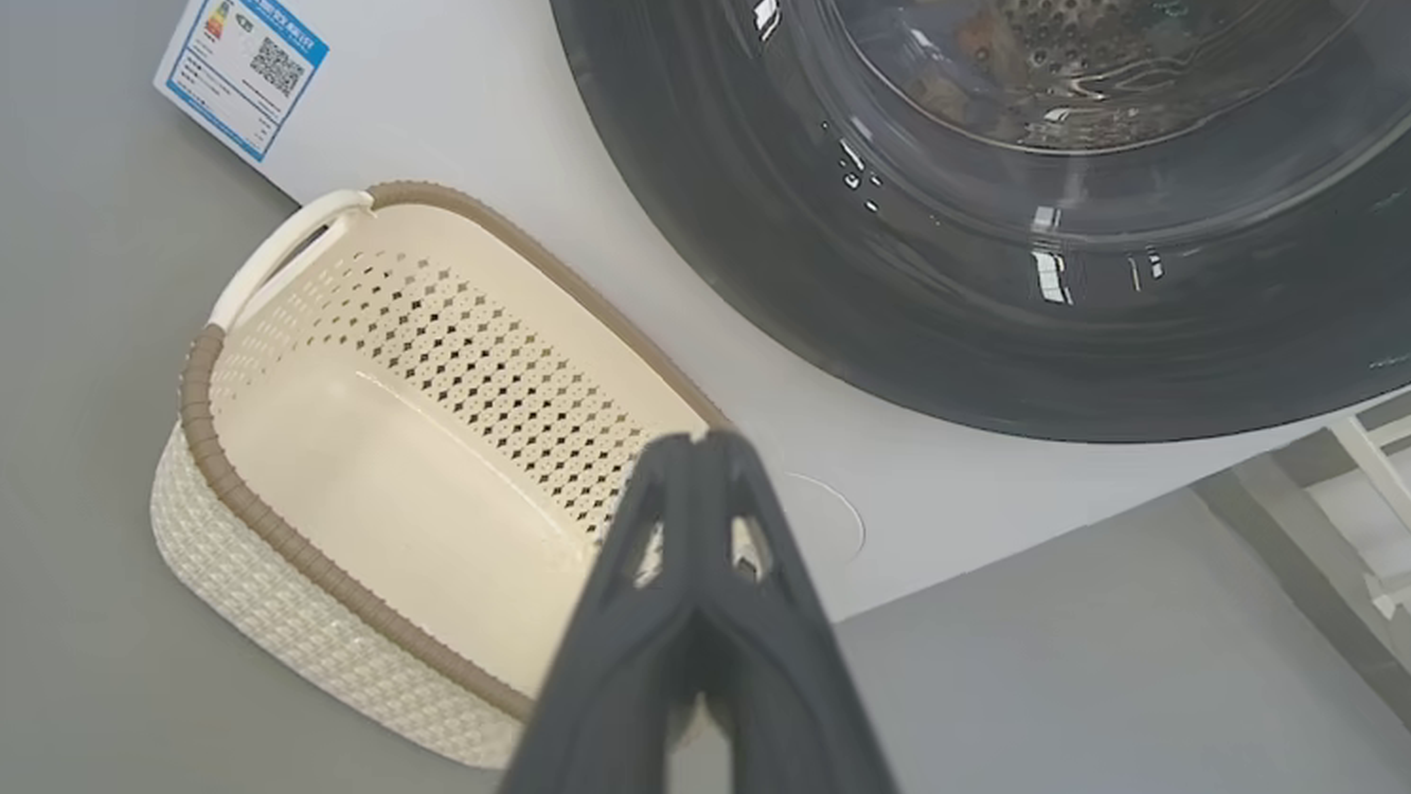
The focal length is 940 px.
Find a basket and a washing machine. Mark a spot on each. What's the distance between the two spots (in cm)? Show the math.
Basket: pixel (432, 397), depth ≈ 53.1 cm
Washing machine: pixel (1107, 27), depth ≈ 41.7 cm
Gap across the image ≈ 38.2 cm
Depth gap = 53.1 - 41.7 = 11.4 cm
Total distance = sqrt(gap across the image^2 + depth gap^2) = sqrt(38.2^2 + 11.4^2) = 39.9 cm
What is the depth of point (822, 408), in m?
0.536
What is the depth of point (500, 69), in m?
0.469
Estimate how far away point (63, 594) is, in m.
0.353
